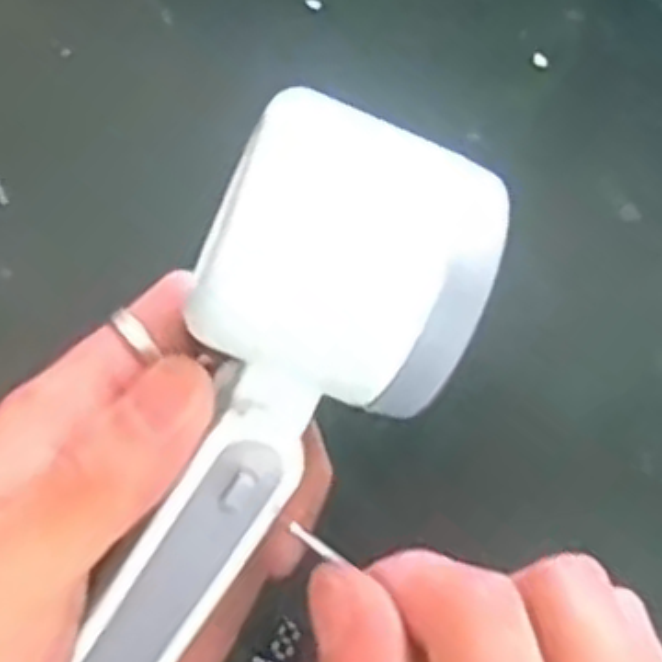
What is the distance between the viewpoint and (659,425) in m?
0.34

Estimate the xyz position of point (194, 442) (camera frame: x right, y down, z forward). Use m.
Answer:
(-0.029, 0.024, 0.256)

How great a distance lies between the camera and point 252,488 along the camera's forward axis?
25.9 cm

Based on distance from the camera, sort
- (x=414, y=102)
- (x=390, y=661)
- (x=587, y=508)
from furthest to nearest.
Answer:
(x=414, y=102), (x=587, y=508), (x=390, y=661)

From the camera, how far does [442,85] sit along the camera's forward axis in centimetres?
37.2

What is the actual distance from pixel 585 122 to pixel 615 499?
0.393ft

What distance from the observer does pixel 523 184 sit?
1.180ft

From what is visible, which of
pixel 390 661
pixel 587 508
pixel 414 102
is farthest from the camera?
pixel 414 102

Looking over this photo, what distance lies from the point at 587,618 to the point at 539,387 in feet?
0.33

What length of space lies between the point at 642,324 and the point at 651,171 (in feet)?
0.17

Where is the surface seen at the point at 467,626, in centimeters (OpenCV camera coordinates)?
(2.8, 6.0, 24.1)

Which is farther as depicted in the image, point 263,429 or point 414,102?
point 414,102

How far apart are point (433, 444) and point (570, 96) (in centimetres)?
12.2

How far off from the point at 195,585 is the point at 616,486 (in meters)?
0.13

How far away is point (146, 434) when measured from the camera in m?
0.25

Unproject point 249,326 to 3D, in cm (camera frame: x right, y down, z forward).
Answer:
(-1.7, -0.1, 25.5)

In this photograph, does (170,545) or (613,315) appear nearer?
(170,545)

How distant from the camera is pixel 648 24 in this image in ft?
1.22

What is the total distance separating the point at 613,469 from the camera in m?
0.33

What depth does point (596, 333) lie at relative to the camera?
0.34 meters

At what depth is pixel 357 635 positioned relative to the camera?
0.25 meters

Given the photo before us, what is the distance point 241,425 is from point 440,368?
4.6 cm

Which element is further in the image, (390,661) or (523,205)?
(523,205)
